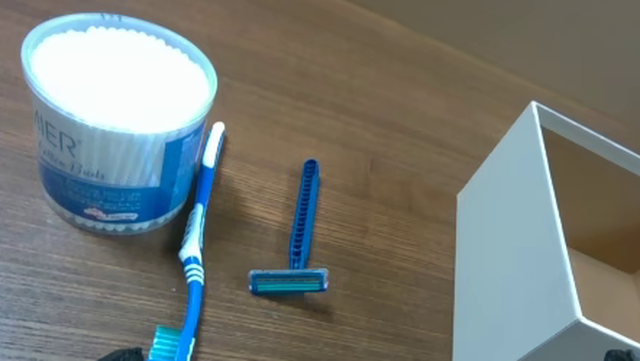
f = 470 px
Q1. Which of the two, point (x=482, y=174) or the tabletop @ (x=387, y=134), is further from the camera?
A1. The tabletop @ (x=387, y=134).

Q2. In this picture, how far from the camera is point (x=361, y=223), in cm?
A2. Roughly 32.8cm.

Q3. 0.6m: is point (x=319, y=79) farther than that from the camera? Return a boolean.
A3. False

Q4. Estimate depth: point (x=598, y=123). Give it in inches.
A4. Roughly 24.1in.

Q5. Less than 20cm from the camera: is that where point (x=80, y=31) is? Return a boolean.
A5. False

